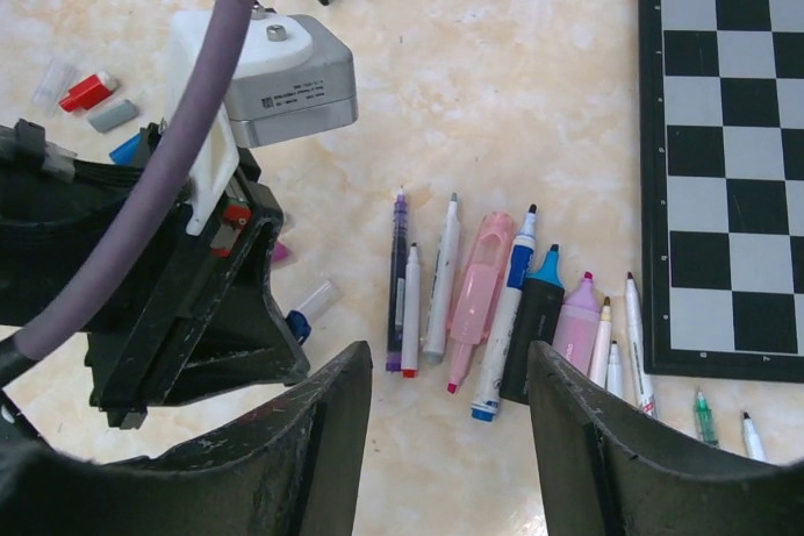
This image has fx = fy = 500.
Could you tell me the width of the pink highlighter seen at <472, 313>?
Roughly 0.024 m.
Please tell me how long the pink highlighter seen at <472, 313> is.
Best guess, 0.117 m.
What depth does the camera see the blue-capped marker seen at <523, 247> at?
The blue-capped marker seen at <523, 247> sits about 0.314 m away.
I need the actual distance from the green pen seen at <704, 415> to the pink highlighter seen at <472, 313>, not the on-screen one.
About 0.150 m.
